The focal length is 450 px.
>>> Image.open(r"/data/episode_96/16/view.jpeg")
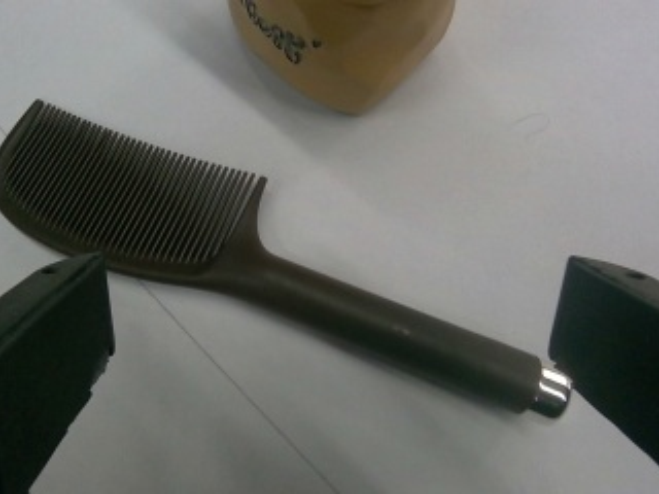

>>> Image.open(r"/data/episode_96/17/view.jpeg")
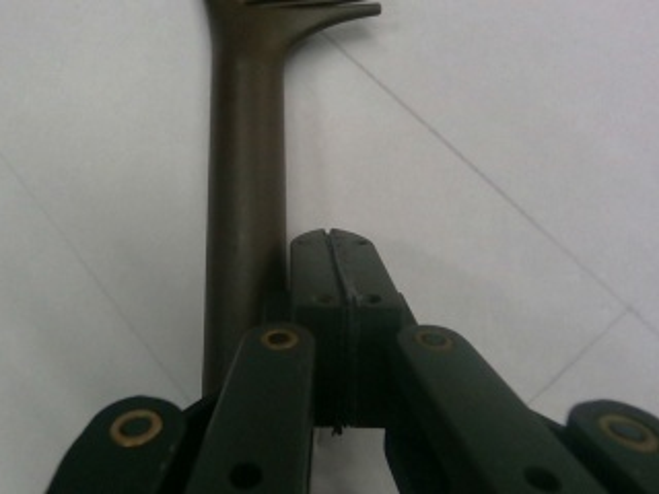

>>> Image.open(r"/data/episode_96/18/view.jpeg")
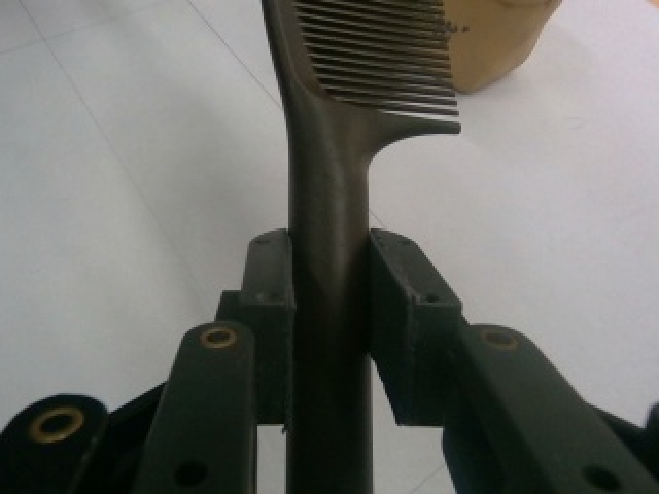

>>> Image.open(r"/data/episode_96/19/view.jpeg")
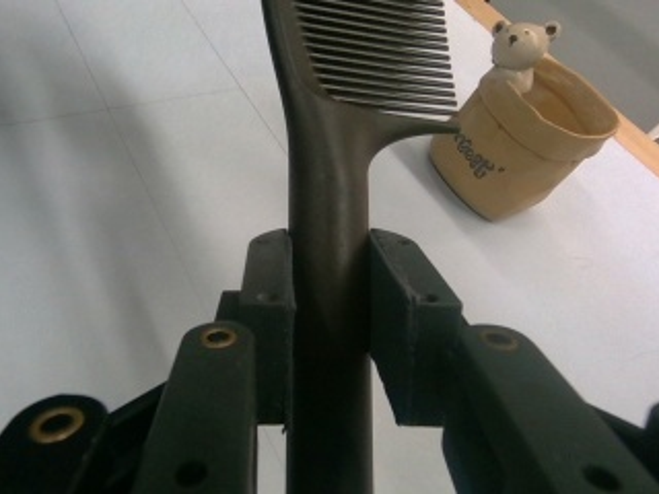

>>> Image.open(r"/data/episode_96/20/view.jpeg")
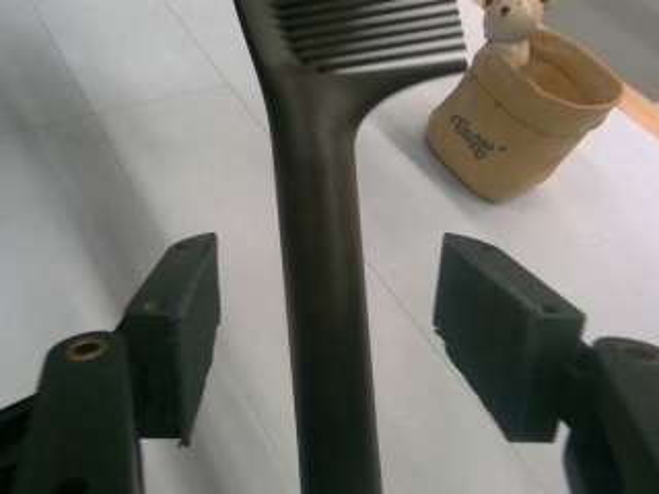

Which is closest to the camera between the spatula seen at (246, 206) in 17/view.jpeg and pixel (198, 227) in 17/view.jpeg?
spatula seen at (246, 206) in 17/view.jpeg

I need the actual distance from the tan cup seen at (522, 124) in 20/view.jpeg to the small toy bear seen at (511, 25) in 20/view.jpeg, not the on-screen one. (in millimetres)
50

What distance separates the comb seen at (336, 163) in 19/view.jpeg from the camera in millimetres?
89

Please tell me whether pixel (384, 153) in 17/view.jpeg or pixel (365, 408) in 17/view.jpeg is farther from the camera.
pixel (384, 153) in 17/view.jpeg

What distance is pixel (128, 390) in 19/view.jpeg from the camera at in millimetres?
182

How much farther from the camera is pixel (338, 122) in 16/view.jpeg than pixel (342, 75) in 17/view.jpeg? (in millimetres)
53

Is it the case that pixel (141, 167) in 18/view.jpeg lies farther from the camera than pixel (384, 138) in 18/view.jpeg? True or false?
True.

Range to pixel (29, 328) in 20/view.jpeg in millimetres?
181

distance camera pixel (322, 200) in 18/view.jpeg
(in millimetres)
89

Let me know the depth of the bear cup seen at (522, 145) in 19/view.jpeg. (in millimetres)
262

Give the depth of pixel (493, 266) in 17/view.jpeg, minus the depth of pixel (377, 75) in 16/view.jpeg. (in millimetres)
-38

